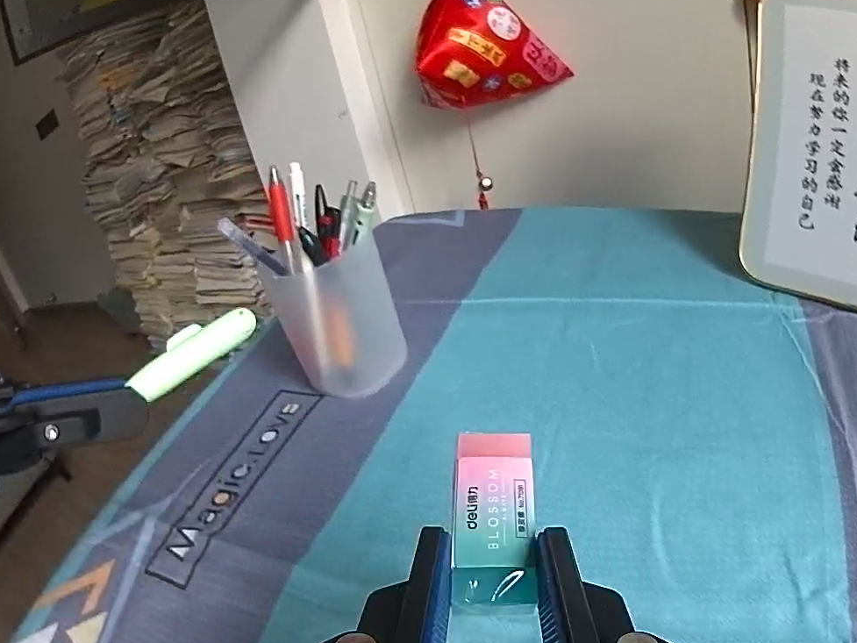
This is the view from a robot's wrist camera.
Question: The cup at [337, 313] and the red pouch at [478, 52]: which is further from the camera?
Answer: The red pouch sits farther back.

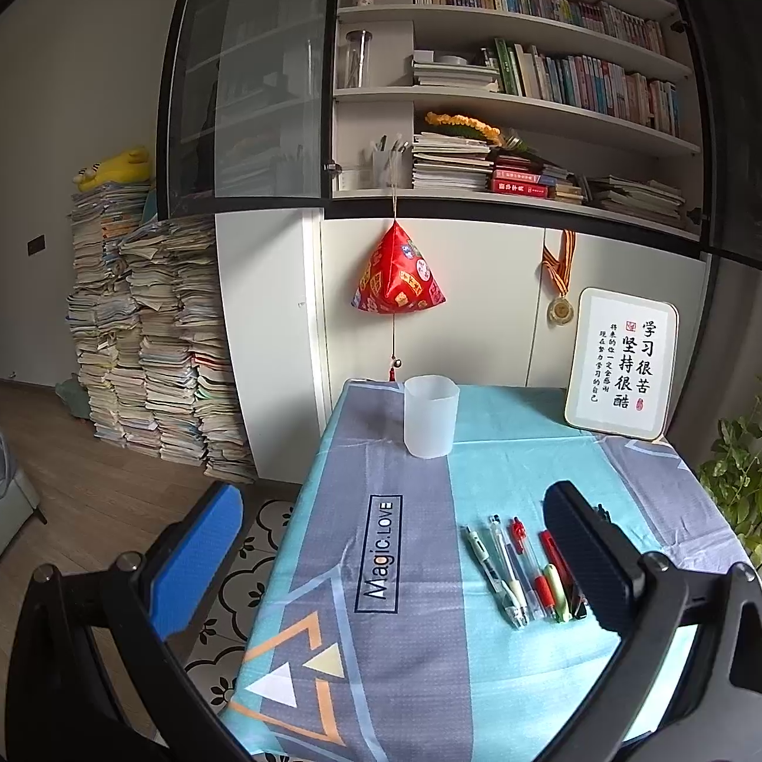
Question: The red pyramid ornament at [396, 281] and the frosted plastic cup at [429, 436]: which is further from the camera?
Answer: The red pyramid ornament sits farther back.

